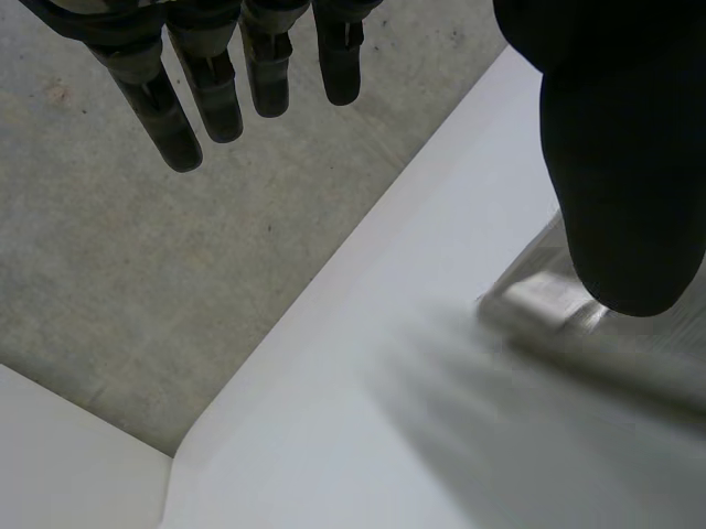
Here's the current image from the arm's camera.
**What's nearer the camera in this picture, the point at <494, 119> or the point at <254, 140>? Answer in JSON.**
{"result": "point at <494, 119>"}

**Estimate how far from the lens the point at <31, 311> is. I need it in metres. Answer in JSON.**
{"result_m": 0.564}

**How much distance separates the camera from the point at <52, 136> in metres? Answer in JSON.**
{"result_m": 0.538}

